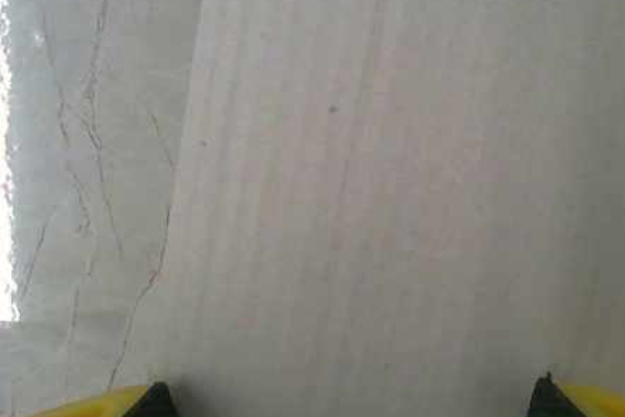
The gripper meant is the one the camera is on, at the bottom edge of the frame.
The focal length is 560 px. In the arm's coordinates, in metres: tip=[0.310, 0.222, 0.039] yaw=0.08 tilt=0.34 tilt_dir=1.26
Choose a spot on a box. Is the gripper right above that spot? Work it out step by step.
Box: at (464, 149)
Where the gripper would land: (336, 355)
Offset right in the picture ≈ 0.028 m
Offset up in the picture ≈ 0.043 m
Picture right, in the arm's axes = (cos(yaw), sin(yaw)) = (cos(0.08), sin(0.08)) = (0.997, 0.080)
Picture up, in the arm's axes = (-sin(yaw), cos(yaw)) = (-0.080, 0.997)
Move = offset right × picture right + offset up × picture up = 0.028 × (0.997, 0.080) + 0.043 × (-0.080, 0.997) = (0.024, 0.045) m
Target = tip + move = (0.310, 0.222) + (0.024, 0.045) = (0.334, 0.267) m
Distance to move = √(0.024² + 0.045²) = 0.051 m
Lined up (within 0.02 m)? 0.051 ≥ 0.02, so no
